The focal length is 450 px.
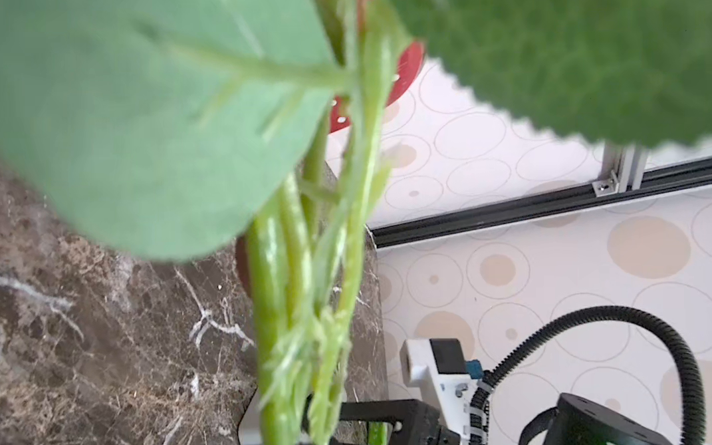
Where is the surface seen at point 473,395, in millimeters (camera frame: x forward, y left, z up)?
(373, -87, -126)

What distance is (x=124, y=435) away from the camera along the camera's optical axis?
0.761 ft

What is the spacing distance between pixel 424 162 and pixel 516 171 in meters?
0.16

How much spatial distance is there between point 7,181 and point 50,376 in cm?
9.2

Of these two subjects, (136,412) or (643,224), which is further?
(643,224)

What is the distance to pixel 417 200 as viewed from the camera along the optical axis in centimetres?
88.6

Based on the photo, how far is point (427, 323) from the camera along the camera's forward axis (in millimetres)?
873

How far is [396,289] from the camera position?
921 millimetres

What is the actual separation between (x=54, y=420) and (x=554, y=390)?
744mm

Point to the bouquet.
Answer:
(304, 263)

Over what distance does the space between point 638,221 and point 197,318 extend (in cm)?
78.8

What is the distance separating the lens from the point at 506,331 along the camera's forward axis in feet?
2.72

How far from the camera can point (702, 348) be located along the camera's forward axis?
29.29 inches

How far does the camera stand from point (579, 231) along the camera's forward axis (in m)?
0.87

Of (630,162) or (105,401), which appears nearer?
(105,401)

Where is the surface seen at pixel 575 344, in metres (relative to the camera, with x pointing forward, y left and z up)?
(0.792, -0.337, -0.181)

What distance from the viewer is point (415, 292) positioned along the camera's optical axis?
35.68 inches

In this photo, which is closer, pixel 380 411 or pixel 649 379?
pixel 380 411
